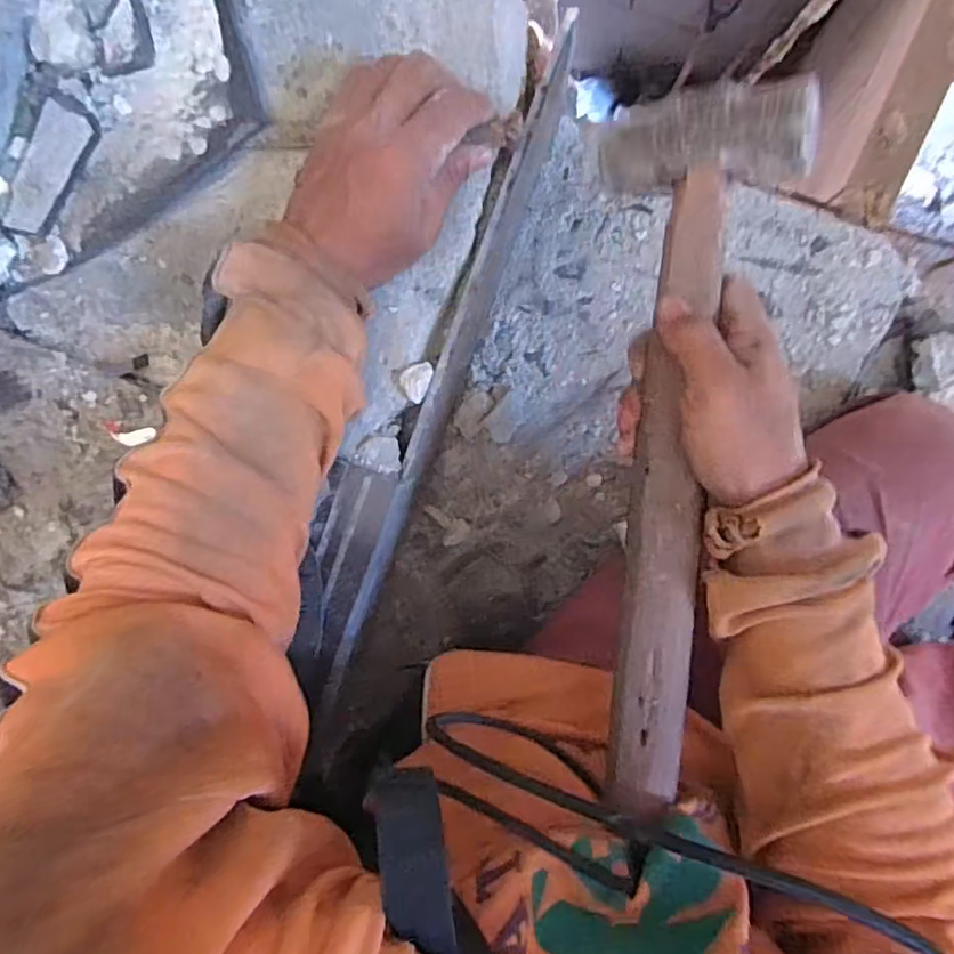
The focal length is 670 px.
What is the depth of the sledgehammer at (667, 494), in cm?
33.5
